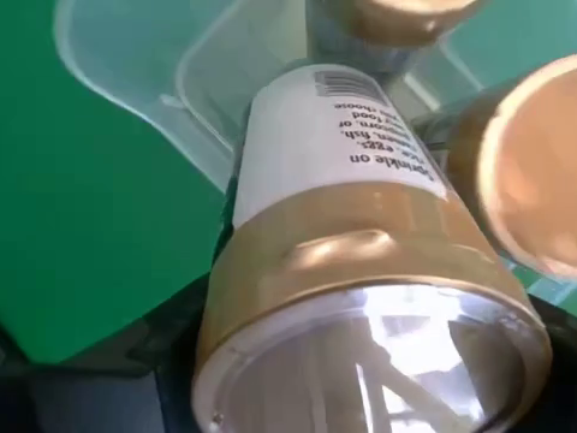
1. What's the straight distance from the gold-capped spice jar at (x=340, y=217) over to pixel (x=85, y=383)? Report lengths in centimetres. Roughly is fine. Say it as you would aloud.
four centimetres
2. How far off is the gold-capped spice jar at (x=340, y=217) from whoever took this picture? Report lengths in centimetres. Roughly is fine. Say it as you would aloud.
seven centimetres
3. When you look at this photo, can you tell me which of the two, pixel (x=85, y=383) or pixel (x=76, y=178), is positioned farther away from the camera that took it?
pixel (x=76, y=178)
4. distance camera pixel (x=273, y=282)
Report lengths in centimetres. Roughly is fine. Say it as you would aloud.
six centimetres
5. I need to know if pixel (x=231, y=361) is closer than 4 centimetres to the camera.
no
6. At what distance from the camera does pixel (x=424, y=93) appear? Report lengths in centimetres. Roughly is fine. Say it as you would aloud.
twenty-one centimetres
